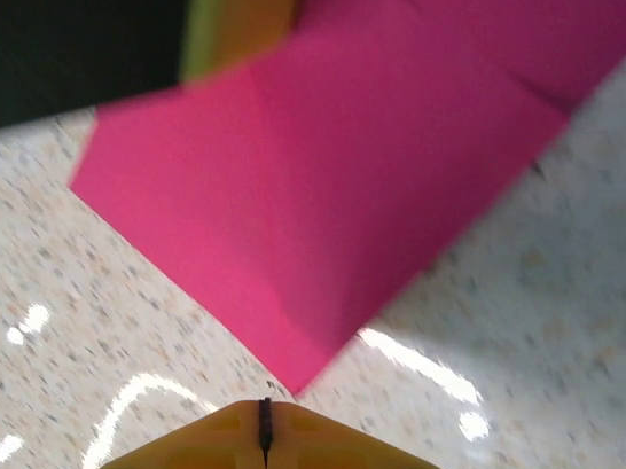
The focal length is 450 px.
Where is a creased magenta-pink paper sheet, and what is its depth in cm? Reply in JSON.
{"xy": [294, 186], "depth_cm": 11.3}
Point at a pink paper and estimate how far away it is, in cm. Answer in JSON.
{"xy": [555, 31], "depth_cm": 8.4}
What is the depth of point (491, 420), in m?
0.111
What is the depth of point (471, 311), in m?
0.105
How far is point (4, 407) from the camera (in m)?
0.191
